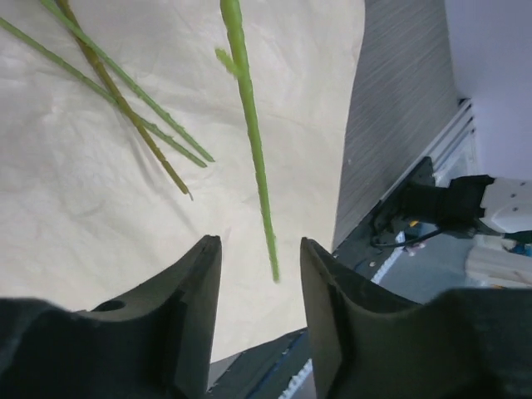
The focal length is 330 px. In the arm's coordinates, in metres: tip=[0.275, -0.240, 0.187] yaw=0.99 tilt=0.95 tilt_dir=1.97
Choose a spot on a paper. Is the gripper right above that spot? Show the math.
Paper: pixel (95, 219)
Spot straight below the gripper: (139, 201)
Offset right in the image ≈ -0.037 m
Offset up in the image ≈ -0.011 m
Image right, in the arm's axes = (cos(yaw), sin(yaw)) = (cos(0.99), sin(0.99)) = (0.549, 0.836)
Image up, in the arm's axes = (-sin(yaw), cos(yaw)) = (-0.836, 0.549)
Move = offset right * image right + offset up * image up = -0.037 * (0.549, 0.836) + (-0.011) * (-0.836, 0.549) = (-0.011, -0.037) m
Target = tip + move = (0.275, -0.240) + (-0.011, -0.037) = (0.264, -0.277) m
Distance to move = sqrt((-0.011)^2 + (-0.037)^2) = 0.039 m
Lined up (within 0.02 m)? 0.039 >= 0.02, so no
